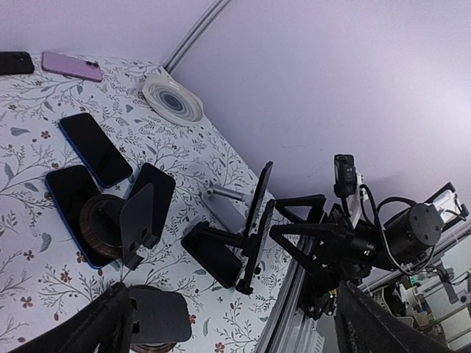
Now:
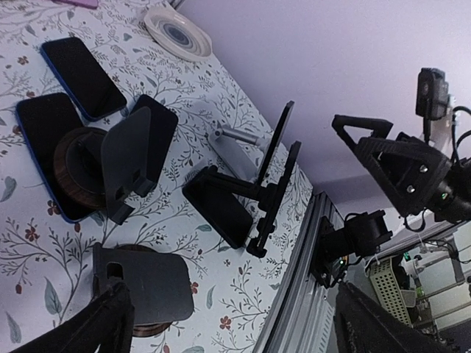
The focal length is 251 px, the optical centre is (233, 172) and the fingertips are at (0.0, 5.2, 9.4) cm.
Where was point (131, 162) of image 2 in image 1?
[140, 223]
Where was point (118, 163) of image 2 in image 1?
[132, 225]
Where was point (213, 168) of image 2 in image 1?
[206, 223]
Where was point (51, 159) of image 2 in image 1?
[78, 220]
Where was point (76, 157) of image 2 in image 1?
[97, 219]
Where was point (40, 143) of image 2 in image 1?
[67, 206]
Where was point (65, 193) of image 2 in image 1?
[90, 247]
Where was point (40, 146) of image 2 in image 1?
[67, 209]
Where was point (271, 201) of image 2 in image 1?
[251, 249]
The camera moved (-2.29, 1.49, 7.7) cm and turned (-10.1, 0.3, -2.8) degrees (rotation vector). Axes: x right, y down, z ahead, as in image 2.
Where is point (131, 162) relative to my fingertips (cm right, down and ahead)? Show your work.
Same point in image 1: (140, 223)
Lens distortion: too large to triangulate
Depth ≈ 22.2 cm
Right of the camera ≈ -9.5 cm
Down from the camera ≈ -0.9 cm
Offset = (right, down, depth) − fingertips = (-9.5, -0.9, 22.2) − (0.0, 5.2, 9.4) = (-9.5, -6.1, 12.8) cm
Would closing now pinch that exact spot? no
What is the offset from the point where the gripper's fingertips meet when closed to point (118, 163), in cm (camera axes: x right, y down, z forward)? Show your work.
Same point in image 1: (132, 225)
Lens distortion: too large to triangulate
Depth ≈ 19.9 cm
Right of the camera ≈ -9.8 cm
Down from the camera ≈ -0.8 cm
Offset = (right, down, depth) − fingertips = (-9.8, -0.8, 19.9) − (0.0, 5.2, 9.4) = (-9.8, -6.0, 10.5) cm
Would closing now pinch that exact spot? no
